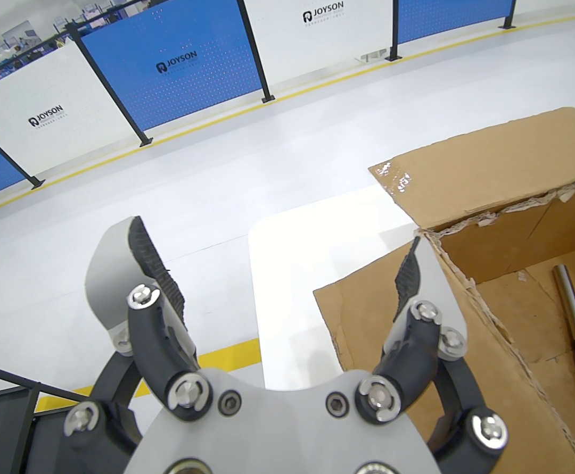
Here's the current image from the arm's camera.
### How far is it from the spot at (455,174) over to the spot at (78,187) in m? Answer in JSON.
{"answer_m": 3.08}

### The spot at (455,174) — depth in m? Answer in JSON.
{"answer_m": 0.27}

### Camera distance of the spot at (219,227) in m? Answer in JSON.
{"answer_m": 1.55}

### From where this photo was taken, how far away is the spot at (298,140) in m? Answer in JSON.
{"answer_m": 1.97}

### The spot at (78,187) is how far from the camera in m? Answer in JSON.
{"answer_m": 2.35}

